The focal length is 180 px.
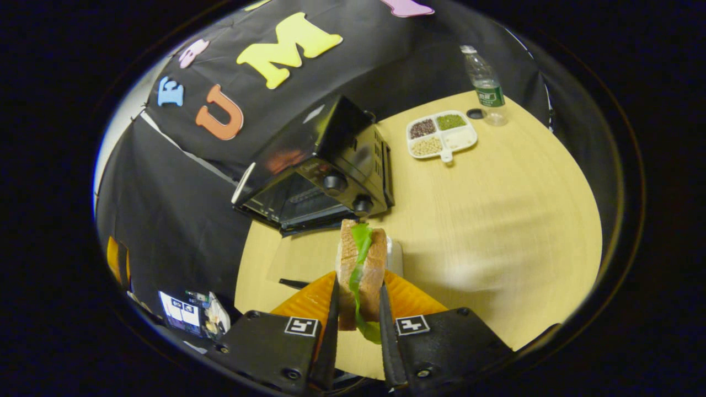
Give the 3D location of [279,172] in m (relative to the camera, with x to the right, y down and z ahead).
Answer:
(-0.113, -0.051, 0.248)

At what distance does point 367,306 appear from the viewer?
98 mm

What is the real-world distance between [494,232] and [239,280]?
95.2 cm

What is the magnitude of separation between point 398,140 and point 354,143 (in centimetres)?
19.4

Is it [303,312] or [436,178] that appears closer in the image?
[303,312]

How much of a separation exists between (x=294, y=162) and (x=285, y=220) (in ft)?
0.90

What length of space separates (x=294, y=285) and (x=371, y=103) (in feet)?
2.00

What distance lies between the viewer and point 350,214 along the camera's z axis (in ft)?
1.17

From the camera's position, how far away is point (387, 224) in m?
0.32

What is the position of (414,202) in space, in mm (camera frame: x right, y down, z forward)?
(109, 0, 311)

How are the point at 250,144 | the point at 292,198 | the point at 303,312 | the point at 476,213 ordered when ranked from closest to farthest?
the point at 303,312
the point at 476,213
the point at 292,198
the point at 250,144

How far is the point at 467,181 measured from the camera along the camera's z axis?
10.26 inches

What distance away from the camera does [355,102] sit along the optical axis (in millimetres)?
498

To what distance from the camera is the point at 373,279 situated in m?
0.11

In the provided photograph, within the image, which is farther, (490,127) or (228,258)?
(228,258)

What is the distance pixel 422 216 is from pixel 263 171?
317 millimetres

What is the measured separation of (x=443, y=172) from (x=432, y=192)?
0.168 feet

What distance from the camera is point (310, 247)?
41.9cm

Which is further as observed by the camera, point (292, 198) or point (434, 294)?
point (292, 198)

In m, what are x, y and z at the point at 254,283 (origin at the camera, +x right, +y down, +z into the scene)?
(-0.382, 0.354, 0.529)

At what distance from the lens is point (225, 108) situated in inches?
20.10

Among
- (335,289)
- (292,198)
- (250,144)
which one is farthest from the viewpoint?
(250,144)

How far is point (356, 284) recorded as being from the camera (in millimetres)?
107
